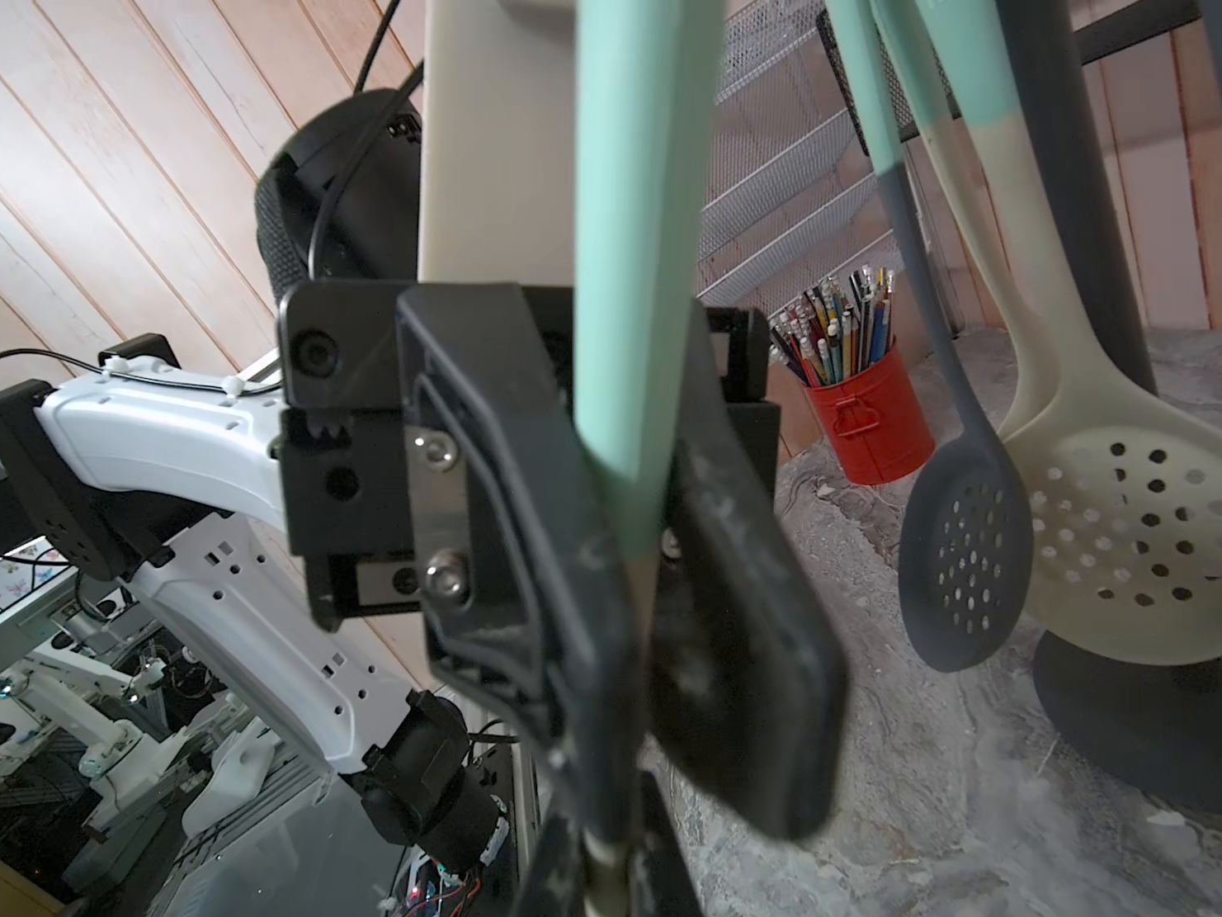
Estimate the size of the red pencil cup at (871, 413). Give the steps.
Actual span: about 11.1 cm
Edge pixels: (853, 377), (902, 476)
Apparent span = sqrt((902 - 853)^2 + (476 - 377)^2) = 110 px
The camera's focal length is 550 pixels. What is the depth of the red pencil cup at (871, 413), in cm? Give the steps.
Depth = focal length * actual span / apparent span = 550 * 11.1 / 110 = 55.5 cm
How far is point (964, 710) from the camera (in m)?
0.349
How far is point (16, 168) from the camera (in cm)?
54.7
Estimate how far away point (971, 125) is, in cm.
19.1
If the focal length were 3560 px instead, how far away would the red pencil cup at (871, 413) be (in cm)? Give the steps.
Depth = focal length * actual span / apparent span = 3560 * 11.1 / 110 = 359.2 cm
